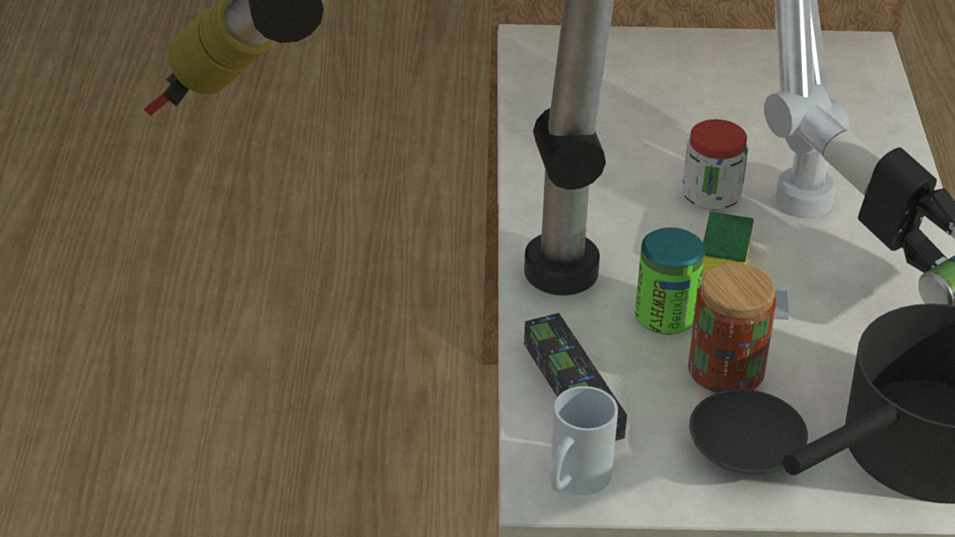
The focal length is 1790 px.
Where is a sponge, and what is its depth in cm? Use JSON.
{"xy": [727, 239], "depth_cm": 220.6}
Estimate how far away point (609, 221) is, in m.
2.293
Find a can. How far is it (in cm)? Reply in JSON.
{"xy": [668, 280], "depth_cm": 206.7}
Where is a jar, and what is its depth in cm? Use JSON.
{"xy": [715, 164], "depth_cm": 226.3}
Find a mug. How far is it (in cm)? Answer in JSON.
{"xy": [583, 441], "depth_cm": 186.8}
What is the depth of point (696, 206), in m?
2.320
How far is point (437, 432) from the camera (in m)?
2.961
